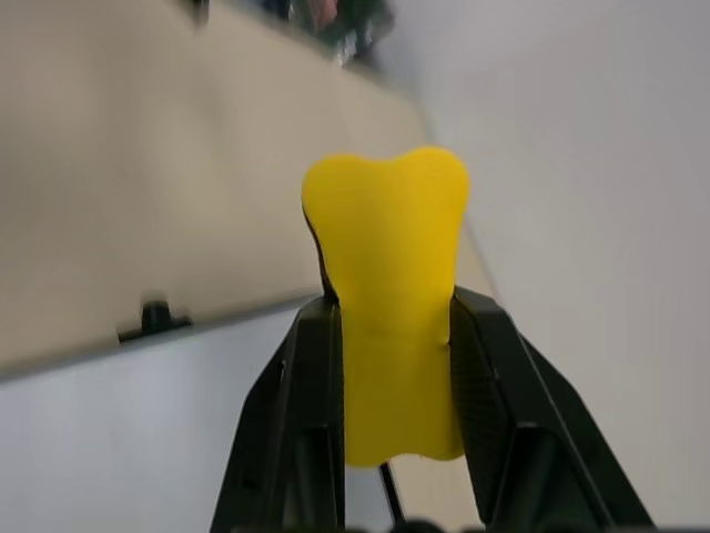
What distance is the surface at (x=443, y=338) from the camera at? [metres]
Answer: 0.092
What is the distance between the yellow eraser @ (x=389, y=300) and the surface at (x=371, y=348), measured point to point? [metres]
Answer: 0.011
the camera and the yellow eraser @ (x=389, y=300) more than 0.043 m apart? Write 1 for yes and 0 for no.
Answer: 1
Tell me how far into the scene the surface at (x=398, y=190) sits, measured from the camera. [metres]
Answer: 0.092
